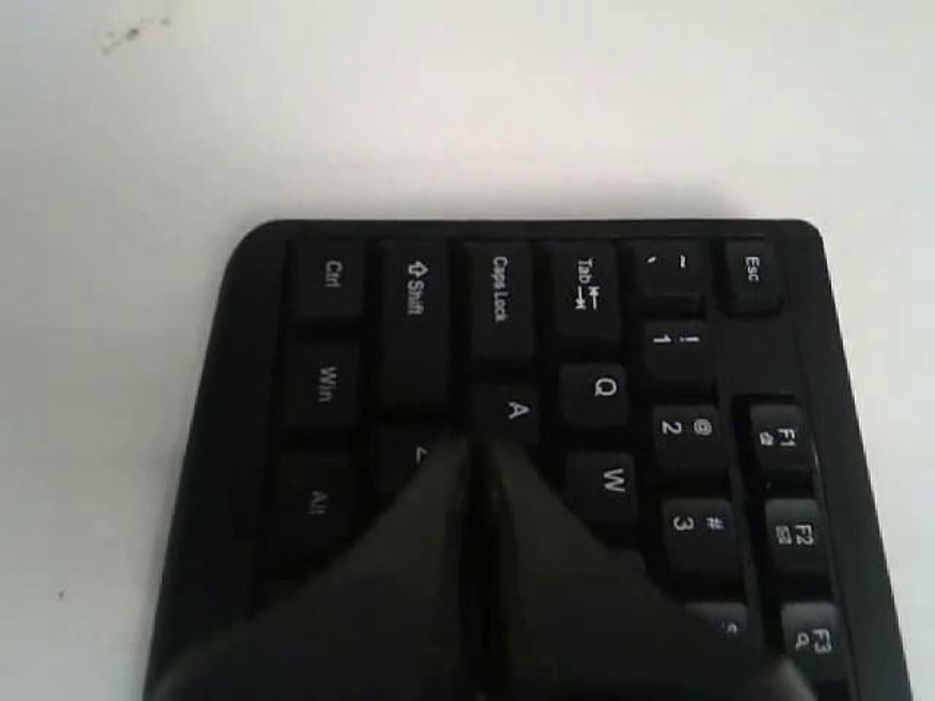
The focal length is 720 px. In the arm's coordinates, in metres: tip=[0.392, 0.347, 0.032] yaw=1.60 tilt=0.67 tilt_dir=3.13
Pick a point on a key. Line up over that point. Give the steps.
Key: at (417, 317)
Going straight down, the gripper lands at: (462, 529)
Offset right in the picture ≈ -0.011 m
Offset up in the picture ≈ 0.043 m
Picture right, in the arm's axes = (cos(yaw), sin(yaw)) = (cos(1.60), sin(1.60)) = (-0.029, 1.000)
Picture up, in the arm's axes = (-sin(yaw), cos(yaw)) = (-1.000, -0.029)
Move = offset right · picture right + offset up · picture up = -0.011 · (-0.029, 1.000) + 0.043 · (-1.000, -0.029) = (-0.043, -0.012) m
Goal = tip + move = (0.392, 0.347) + (-0.043, -0.012) = (0.349, 0.335) m
Distance to move = √((-0.043)² + (-0.012)²) = 0.045 m
Lined up before the move (within 0.02 m)? 0.045 ≥ 0.02, so no
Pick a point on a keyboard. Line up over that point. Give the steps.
Keyboard: at (661, 358)
Going straight down, the gripper lands at: (462, 529)
Offset right in the picture ≈ 0.042 m
Offset up in the picture ≈ 0.035 m
Picture right, in the arm's axes = (cos(yaw), sin(yaw)) = (cos(1.60), sin(1.60)) = (-0.029, 1.000)
Picture up, in the arm's axes = (-sin(yaw), cos(yaw)) = (-1.000, -0.029)
Move = offset right · picture right + offset up · picture up = 0.042 · (-0.029, 1.000) + 0.035 · (-1.000, -0.029) = (-0.036, 0.041) m
Goal = tip + move = (0.392, 0.347) + (-0.036, 0.041) = (0.356, 0.388) m
Distance to move = √((-0.036)² + 0.041²) = 0.055 m
Lined up before the move (within 0.02 m)? 0.055 ≥ 0.02, so no
